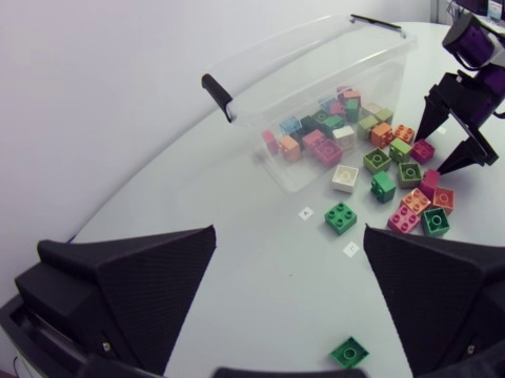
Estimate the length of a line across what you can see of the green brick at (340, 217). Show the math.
Actual size ~ 3.5 cm
Edges: (331, 207), (349, 227)
Size in pixels = sqrt((349 - 331)**2 + (227 - 207)**2) = 27 px
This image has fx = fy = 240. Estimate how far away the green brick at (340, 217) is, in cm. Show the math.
Distance from the camera = focal length * actual size / size in pixels = 240 * 3.5 / 27 = 31.1 cm
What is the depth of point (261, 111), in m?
0.216
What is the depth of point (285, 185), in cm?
36.5
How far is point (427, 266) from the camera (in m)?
0.059
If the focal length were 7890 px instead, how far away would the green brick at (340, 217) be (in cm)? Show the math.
Distance from the camera = focal length * actual size / size in pixels = 7890 * 3.5 / 27 = 1022.8 cm
